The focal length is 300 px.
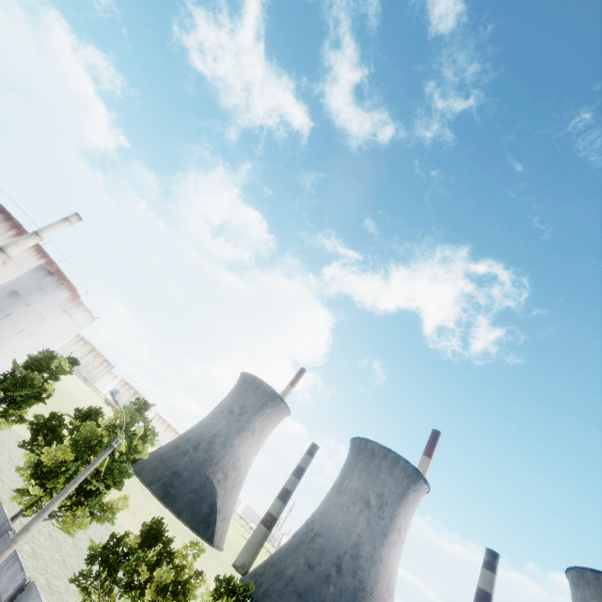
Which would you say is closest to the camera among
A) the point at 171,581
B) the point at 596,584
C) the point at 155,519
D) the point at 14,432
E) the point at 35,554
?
the point at 171,581

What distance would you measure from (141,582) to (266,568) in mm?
74552

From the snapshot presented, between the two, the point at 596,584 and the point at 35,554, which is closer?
the point at 35,554

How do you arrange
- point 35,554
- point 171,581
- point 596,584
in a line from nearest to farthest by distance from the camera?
1. point 171,581
2. point 35,554
3. point 596,584

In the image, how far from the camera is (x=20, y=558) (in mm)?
12453

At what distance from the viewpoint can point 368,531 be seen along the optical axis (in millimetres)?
71250

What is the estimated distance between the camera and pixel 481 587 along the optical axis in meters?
67.9

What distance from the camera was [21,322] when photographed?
154ft

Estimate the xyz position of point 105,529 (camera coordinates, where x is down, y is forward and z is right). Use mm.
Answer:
(26666, 35188, -22817)

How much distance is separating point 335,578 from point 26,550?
65.2 metres

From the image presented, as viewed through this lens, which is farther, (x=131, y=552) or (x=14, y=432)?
(x=14, y=432)

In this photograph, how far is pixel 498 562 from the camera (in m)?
70.7

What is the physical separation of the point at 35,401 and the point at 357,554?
73.5 metres

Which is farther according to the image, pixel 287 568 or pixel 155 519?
pixel 287 568

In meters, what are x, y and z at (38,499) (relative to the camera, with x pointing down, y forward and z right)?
(10.17, 15.38, -13.44)

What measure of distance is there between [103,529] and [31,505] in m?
26.6

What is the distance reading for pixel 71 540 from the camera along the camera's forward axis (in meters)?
26.9

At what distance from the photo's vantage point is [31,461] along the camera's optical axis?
631 inches

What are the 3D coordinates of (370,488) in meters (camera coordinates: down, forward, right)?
(48.51, 77.81, 17.87)

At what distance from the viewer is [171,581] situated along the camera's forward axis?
1387 centimetres

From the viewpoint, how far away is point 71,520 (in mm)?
16422

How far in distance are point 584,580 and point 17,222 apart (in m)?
149

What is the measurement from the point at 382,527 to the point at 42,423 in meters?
78.4
